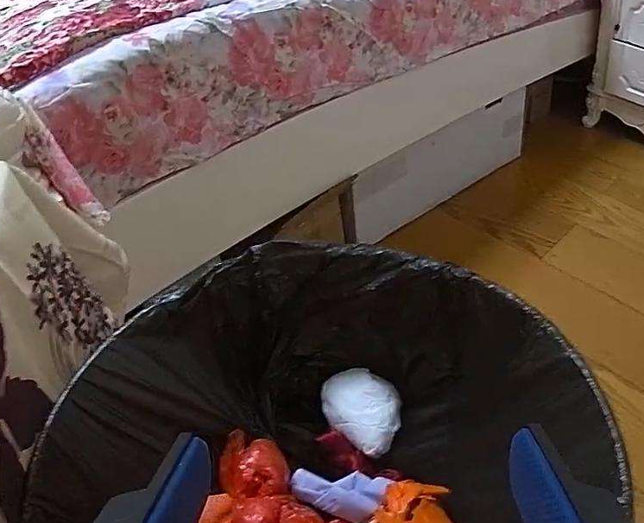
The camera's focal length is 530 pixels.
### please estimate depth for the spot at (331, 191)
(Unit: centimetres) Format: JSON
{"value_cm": 101.9}

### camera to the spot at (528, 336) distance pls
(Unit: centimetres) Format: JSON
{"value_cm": 24.3}

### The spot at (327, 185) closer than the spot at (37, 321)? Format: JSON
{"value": false}

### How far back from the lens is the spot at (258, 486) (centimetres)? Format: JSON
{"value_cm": 25.8}

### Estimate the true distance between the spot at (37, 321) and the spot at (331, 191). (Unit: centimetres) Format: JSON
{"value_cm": 78.7}

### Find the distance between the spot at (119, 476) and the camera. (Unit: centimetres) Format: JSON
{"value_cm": 24.0}

